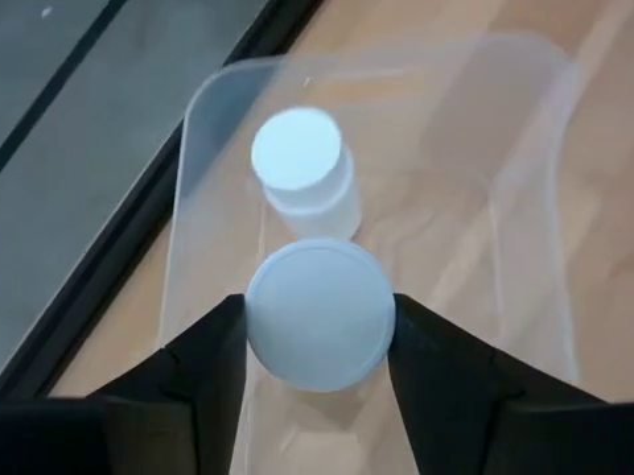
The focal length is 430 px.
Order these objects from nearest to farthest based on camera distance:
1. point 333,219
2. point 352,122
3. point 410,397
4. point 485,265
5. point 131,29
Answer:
point 410,397, point 333,219, point 485,265, point 352,122, point 131,29

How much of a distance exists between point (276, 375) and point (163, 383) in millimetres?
39

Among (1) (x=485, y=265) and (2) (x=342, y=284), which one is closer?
(2) (x=342, y=284)

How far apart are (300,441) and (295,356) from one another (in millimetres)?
118

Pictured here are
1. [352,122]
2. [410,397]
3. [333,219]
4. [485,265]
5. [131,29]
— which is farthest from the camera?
[131,29]

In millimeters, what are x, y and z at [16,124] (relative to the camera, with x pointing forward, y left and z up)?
(1327, 993, 374)

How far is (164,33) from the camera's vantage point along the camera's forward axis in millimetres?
1323

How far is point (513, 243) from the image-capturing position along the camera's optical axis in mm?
207

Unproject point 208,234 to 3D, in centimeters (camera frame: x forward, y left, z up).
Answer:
(23.2, 6.0, 0.2)

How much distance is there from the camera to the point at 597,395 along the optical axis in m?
0.184

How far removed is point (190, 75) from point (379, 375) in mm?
1266

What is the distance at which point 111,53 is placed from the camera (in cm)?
133.8

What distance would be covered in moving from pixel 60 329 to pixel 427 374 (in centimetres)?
20.4

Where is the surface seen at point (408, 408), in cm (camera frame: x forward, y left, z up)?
(9.1, -1.9, -3.6)

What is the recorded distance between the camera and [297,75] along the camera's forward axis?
25.2 centimetres

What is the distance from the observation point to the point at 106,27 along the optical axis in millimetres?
1377

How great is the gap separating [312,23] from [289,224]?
0.473ft

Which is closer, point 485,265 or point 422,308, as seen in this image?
point 422,308

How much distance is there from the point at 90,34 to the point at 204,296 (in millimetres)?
1534

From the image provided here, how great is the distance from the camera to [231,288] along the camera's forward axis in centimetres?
21.9

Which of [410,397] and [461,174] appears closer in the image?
[410,397]

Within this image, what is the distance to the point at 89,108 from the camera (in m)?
1.293

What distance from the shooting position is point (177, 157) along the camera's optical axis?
0.228 m
